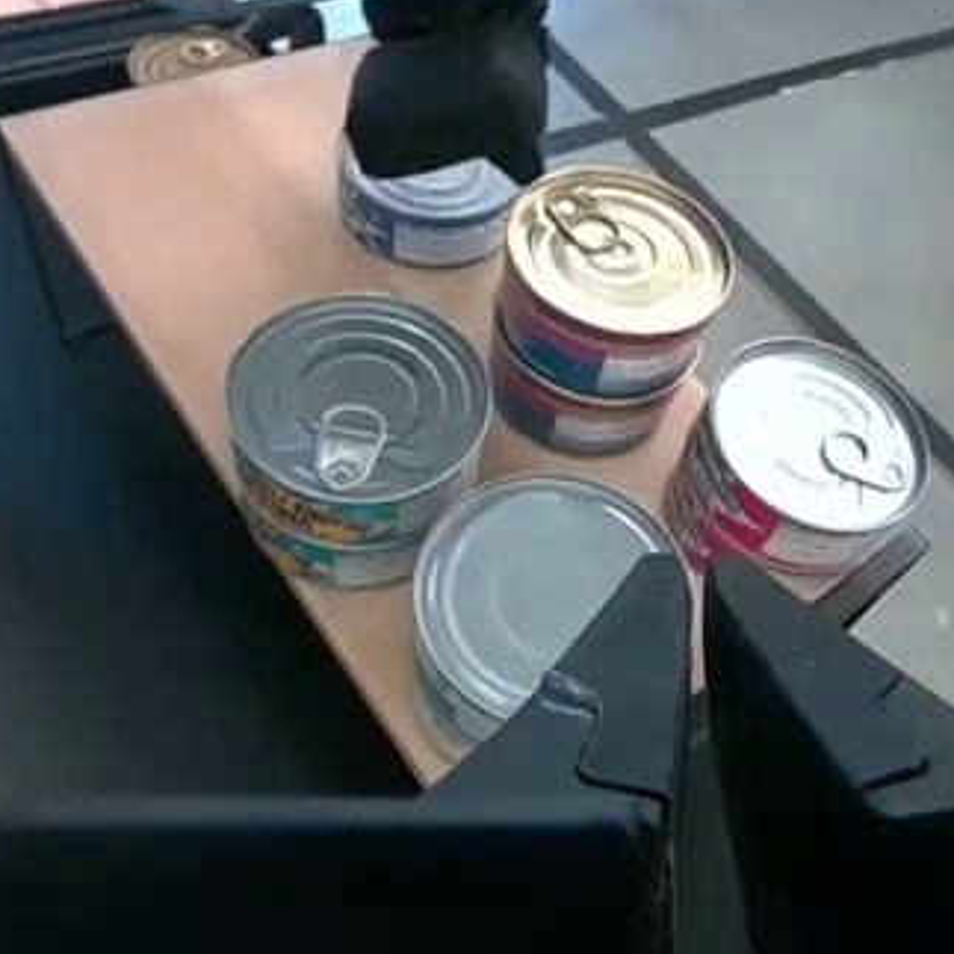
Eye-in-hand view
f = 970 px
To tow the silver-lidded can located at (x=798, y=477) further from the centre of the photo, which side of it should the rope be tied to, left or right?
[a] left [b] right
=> [b]
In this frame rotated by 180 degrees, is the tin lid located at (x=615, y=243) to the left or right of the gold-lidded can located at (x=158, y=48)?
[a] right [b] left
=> [b]
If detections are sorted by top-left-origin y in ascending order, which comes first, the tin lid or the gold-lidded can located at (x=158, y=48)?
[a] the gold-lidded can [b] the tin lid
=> [a]
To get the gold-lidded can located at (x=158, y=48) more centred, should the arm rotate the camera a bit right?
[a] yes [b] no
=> [b]
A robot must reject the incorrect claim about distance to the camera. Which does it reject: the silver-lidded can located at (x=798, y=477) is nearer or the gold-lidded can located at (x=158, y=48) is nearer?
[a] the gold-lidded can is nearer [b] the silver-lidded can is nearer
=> [a]
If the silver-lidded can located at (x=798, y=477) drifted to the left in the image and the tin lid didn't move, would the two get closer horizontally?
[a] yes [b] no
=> [a]
